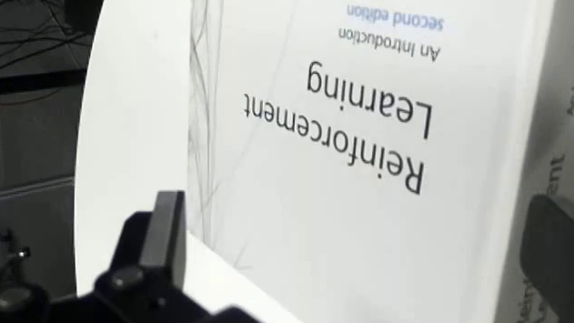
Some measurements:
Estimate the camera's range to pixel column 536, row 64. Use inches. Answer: Somewhere near 6.8in.
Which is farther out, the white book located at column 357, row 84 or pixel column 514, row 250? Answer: Farther: the white book located at column 357, row 84
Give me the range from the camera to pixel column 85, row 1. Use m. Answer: The depth is 1.261m.
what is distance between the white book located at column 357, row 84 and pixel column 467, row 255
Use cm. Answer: Estimated: 6.8cm.
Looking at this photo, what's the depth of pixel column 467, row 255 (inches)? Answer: The depth is 7.9in.
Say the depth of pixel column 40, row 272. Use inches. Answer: About 128.6in from the camera.
